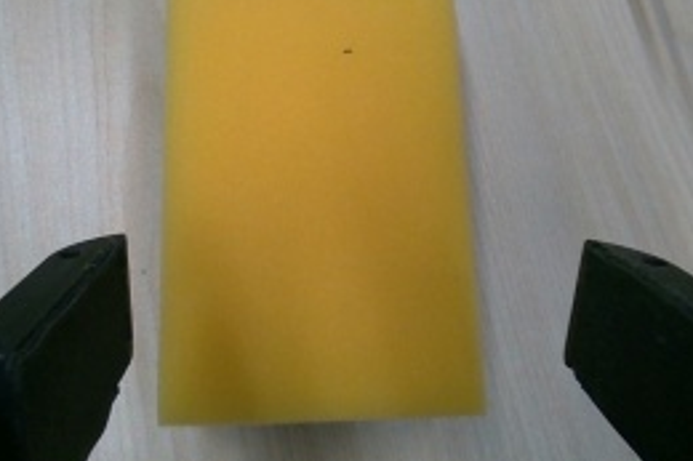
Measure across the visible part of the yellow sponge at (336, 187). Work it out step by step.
Actual span: about 6.8 cm
Opposite edges: (166, 187), (467, 187)
Span in the image = 467 - 166 = 301 px
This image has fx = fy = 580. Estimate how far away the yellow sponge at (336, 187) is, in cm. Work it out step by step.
Distance = focal length * actual span / span in the image = 580 * 6.8 / 301 = 13.1 cm
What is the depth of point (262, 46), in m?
0.135
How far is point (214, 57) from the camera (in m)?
0.135
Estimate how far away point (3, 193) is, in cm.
16.2
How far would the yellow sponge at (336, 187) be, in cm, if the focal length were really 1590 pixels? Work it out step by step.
Distance = focal length * actual span / span in the image = 1590 * 6.8 / 301 = 35.9 cm
